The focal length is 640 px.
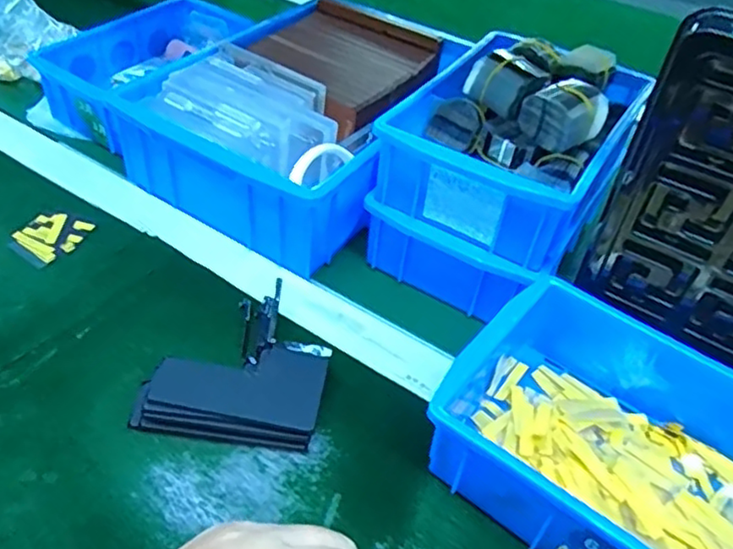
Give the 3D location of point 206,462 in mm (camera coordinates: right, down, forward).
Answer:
(-90, 106, 353)

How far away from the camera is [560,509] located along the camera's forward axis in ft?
1.015

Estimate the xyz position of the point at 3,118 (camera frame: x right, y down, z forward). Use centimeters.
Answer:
(-35.4, -15.2, 59.9)

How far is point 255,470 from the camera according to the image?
35.4cm

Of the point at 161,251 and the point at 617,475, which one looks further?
the point at 161,251

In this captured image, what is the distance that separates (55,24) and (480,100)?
1.494 feet

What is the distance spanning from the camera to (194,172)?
0.471 m

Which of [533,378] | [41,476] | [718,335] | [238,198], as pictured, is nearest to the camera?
[41,476]

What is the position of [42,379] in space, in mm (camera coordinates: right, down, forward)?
(-198, 64, 377)

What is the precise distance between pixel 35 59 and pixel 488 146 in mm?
397

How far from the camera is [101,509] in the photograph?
32.5cm

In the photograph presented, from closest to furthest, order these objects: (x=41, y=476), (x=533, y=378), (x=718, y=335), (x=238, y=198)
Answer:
(x=41, y=476), (x=718, y=335), (x=533, y=378), (x=238, y=198)

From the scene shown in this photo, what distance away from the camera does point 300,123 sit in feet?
1.594

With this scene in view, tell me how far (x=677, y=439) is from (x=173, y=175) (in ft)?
1.270

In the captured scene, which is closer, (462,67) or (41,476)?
(41,476)

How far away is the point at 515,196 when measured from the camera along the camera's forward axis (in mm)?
385

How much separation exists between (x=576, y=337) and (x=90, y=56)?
1.641 feet

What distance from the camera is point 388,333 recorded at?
0.446 m

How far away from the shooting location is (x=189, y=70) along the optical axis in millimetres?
520

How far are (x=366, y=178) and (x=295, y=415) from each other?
0.188m

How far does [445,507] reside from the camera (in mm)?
350

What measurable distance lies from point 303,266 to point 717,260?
255mm
